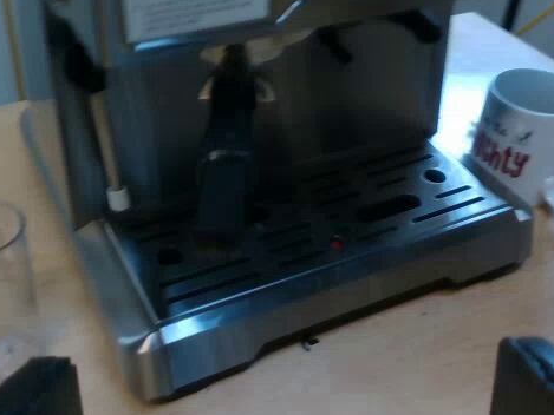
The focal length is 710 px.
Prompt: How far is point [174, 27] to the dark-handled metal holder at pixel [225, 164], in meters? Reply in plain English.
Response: From point [174, 27] to the dark-handled metal holder at pixel [225, 164] it is 0.07 m.

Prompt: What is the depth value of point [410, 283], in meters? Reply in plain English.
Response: The camera sees point [410, 283] at a depth of 0.51 m.

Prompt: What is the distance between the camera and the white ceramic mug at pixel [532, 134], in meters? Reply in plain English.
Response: The estimated depth of the white ceramic mug at pixel [532, 134] from the camera is 0.58 m.

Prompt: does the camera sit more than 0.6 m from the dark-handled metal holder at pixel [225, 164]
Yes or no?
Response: no

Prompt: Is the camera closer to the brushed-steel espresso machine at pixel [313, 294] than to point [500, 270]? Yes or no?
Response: yes

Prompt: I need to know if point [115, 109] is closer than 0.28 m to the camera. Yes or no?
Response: no

